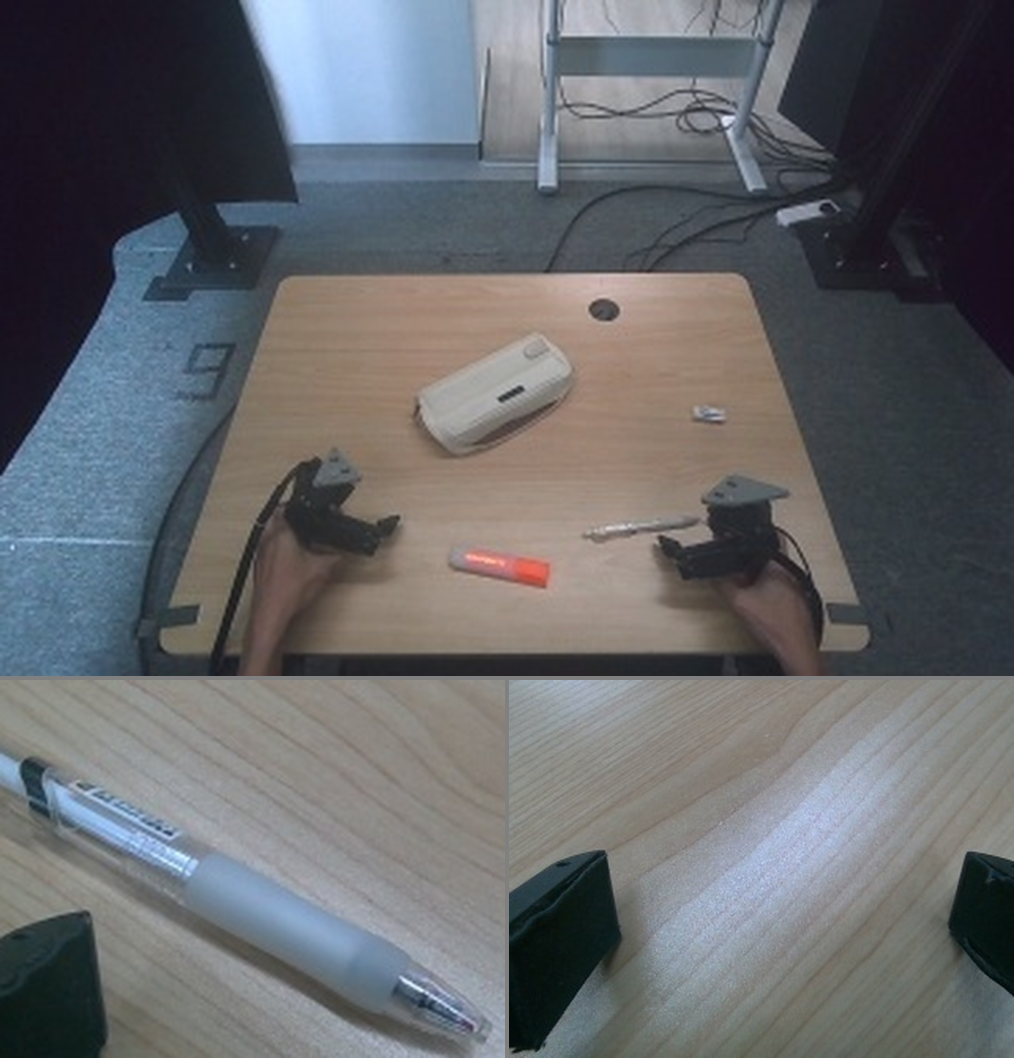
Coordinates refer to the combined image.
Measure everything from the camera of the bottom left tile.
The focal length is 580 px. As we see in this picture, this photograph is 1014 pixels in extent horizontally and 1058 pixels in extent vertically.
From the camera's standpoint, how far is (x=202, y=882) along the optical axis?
0.330 feet

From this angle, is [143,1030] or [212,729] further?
[212,729]

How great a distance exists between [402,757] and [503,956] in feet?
0.15

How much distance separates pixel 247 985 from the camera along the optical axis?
0.10 meters

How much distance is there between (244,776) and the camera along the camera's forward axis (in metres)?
0.12

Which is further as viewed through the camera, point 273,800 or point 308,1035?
point 273,800

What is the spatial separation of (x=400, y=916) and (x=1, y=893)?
0.247 feet

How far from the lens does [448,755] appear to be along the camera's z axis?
0.391ft

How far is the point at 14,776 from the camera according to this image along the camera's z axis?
0.387 feet

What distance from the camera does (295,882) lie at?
0.357 feet

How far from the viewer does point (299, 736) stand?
0.13m

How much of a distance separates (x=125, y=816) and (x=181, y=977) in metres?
0.03

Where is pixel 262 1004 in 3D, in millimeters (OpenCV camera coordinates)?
(2, 23, 98)

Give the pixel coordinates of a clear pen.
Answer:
(170, 853)

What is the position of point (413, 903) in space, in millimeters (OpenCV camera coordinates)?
(30, 6, 104)

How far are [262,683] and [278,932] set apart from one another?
0.218 feet

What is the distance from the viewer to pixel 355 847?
11.1 centimetres

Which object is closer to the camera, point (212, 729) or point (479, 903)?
point (479, 903)
